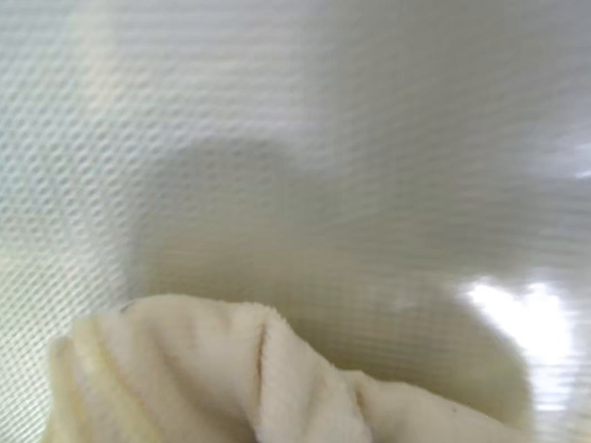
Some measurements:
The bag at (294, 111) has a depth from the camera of 8 cm.
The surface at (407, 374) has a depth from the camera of 10 cm.
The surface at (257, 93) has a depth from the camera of 8 cm.
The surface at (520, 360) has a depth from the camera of 9 cm.
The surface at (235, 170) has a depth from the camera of 9 cm.
